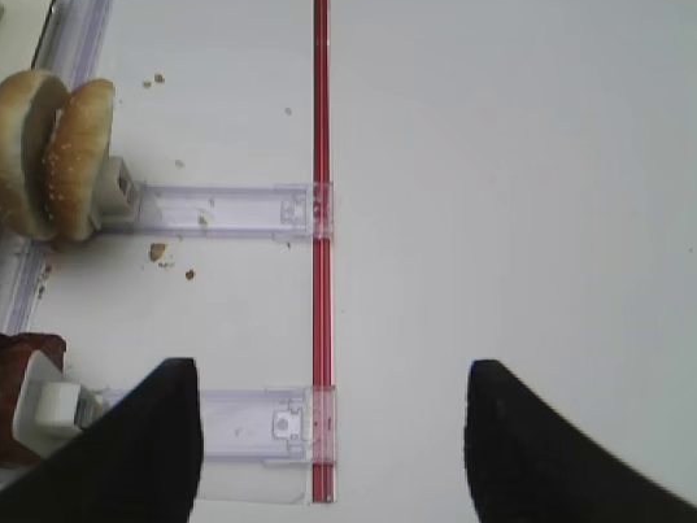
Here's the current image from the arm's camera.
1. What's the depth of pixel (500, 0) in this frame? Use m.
0.491 metres.
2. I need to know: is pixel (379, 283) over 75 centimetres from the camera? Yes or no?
No.
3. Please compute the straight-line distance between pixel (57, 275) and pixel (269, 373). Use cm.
Estimated: 13.2 centimetres.
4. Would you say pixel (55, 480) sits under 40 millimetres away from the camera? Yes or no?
No.
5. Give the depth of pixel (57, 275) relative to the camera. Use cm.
Roughly 35.3 centimetres from the viewpoint.
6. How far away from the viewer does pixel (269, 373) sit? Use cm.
33.6 centimetres or so.
